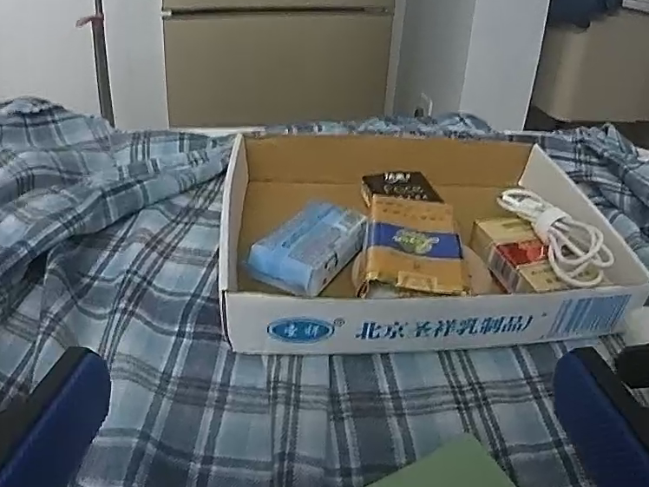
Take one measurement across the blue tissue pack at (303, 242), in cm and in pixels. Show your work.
Real size ≈ 4.4 cm
Endpoints: (284, 223), (336, 275)
Size in the image = √((336 − 284)² + (275 − 223)²) = 74 px
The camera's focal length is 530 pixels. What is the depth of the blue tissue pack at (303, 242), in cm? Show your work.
Distance = focal length × real size ÷ size in the image = 530 × 4.4 ÷ 74 = 31.5 cm
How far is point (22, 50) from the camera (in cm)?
143.8
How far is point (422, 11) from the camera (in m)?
1.599
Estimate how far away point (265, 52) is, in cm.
115.7
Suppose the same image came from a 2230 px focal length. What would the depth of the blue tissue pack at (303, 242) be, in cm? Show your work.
Distance = focal length × real size ÷ size in the image = 2230 × 4.4 ÷ 74 = 132.6 cm
